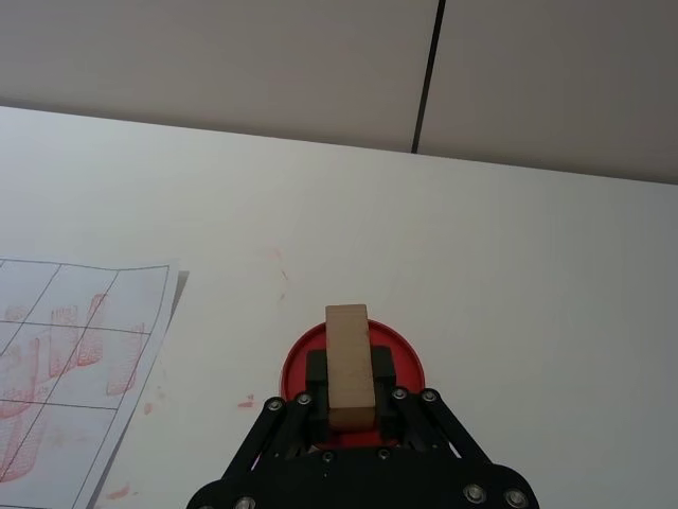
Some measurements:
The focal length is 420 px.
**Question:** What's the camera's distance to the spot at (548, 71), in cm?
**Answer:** 27.5 cm or so.

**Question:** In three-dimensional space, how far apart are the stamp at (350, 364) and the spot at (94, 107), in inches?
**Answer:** About 13.0 in apart.

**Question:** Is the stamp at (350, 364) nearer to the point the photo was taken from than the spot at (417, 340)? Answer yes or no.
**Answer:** yes

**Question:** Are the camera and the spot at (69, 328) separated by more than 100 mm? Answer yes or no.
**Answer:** yes

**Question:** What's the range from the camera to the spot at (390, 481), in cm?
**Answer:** 10.2 cm, roughly.

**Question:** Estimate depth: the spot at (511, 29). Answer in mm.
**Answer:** Around 260 mm.

